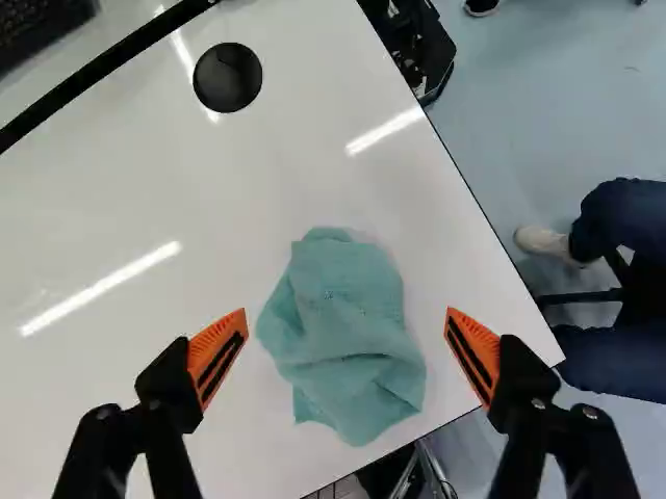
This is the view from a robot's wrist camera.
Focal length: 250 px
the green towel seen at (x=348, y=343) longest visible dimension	9.2 inches
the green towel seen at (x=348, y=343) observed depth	9.2 inches
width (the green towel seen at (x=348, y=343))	5.9 inches
